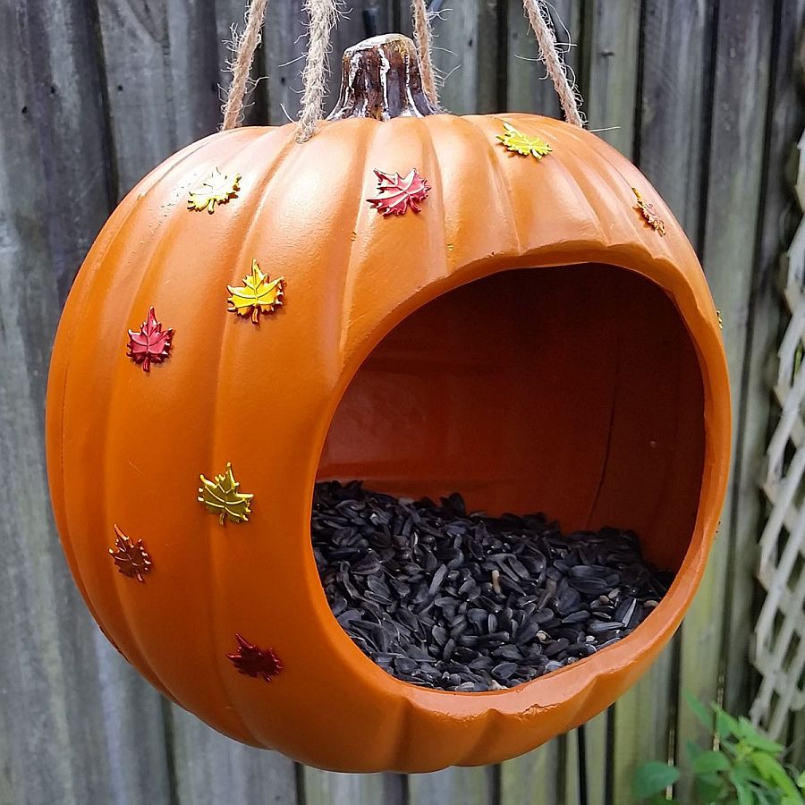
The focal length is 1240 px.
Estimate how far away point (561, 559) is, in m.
0.479
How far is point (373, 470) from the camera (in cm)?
53.4
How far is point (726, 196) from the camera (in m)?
0.650
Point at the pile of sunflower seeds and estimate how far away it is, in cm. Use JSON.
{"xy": [473, 588], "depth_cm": 46.1}
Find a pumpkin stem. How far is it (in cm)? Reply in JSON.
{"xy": [382, 80], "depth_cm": 40.3}
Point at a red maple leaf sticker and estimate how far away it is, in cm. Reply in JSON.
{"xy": [149, 343], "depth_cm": 35.2}
